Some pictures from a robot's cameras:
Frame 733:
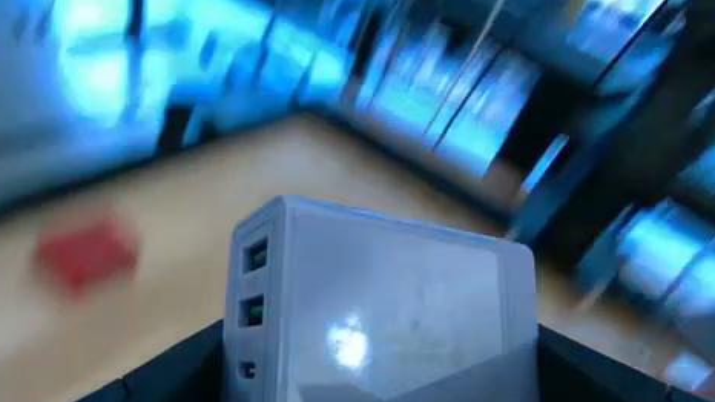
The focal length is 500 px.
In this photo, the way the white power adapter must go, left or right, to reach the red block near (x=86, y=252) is left.
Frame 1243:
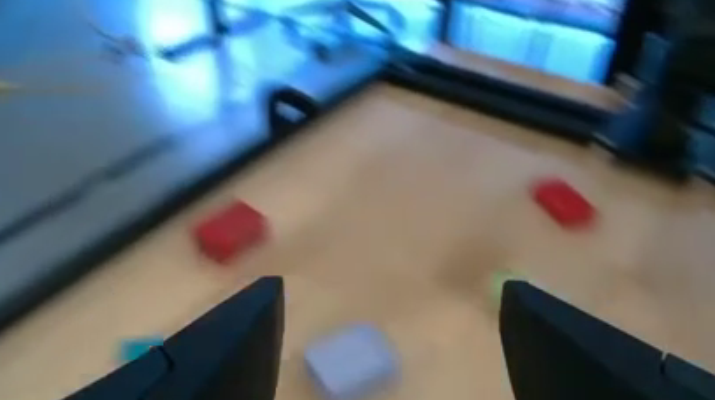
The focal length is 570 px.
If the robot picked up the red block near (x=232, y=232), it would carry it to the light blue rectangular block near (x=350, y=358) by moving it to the right in the frame.
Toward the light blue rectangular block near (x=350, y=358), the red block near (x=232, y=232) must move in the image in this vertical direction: down.
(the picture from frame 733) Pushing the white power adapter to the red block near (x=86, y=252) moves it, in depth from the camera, farther
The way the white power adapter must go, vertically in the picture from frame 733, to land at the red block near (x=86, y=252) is up.
